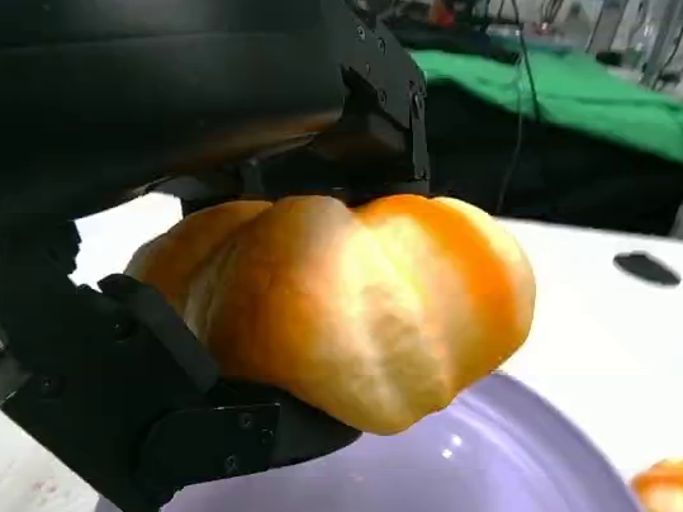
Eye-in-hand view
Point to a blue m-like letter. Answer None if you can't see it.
None
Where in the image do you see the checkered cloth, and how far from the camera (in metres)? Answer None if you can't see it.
None
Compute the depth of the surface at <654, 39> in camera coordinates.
1.165m
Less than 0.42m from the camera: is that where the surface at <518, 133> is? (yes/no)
no
